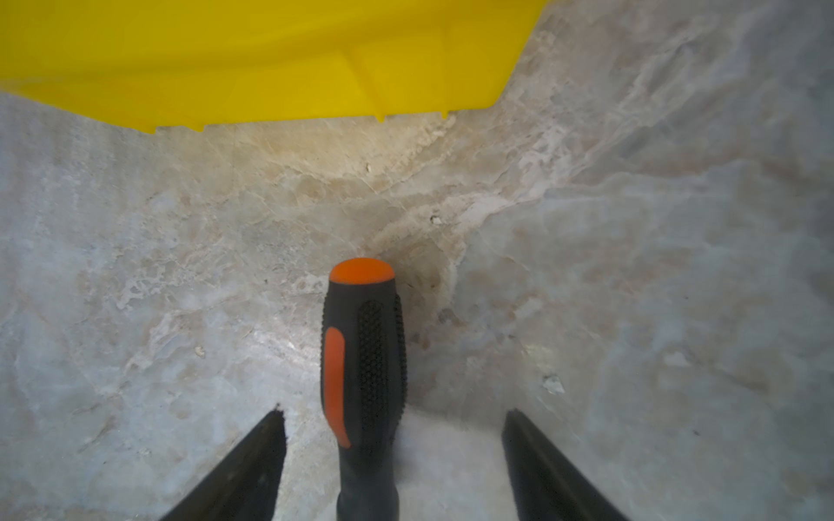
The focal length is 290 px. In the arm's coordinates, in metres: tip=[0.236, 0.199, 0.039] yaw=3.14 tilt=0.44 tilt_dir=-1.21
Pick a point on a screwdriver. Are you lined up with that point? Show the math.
Screwdriver: pixel (363, 361)
Spot straight below the gripper: (396, 419)
Offset right in the picture ≈ -0.010 m
Offset up in the picture ≈ 0.020 m
Picture right, in the arm's axes = (cos(yaw), sin(yaw)) = (cos(3.14), sin(3.14)) = (-1.000, 0.002)
Picture up, in the arm's axes = (-sin(yaw), cos(yaw)) = (-0.002, -1.000)
Move = offset right × picture right + offset up × picture up = -0.010 × (-1.000, 0.002) + 0.020 × (-0.002, -1.000) = (0.010, -0.020) m
Target = tip + move = (0.236, 0.199) + (0.010, -0.020) = (0.246, 0.179) m
Length of the move = √(0.010² + (-0.020)²) = 0.022 m
Lined up (within 0.02 m)? 0.022 ≥ 0.02, so no
